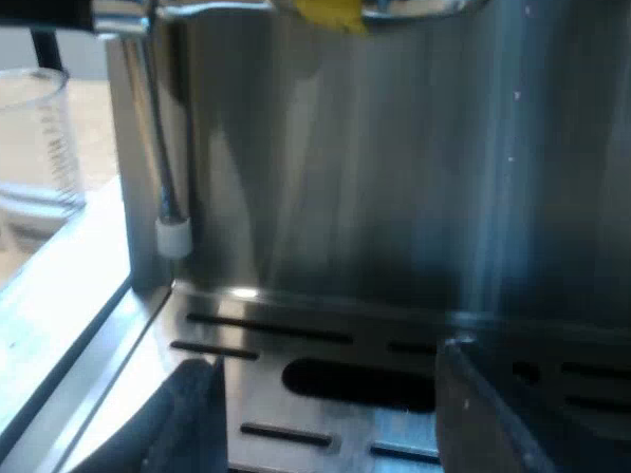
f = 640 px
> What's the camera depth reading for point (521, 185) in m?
0.220 meters.
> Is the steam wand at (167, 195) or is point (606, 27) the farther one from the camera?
The steam wand at (167, 195).
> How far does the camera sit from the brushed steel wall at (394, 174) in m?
0.227 meters.
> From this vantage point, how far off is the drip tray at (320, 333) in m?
0.244 meters.
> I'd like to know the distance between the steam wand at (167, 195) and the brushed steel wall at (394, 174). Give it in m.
0.084 meters.
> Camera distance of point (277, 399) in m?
0.216 meters.
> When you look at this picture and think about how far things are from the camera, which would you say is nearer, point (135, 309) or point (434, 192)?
Point (434, 192).
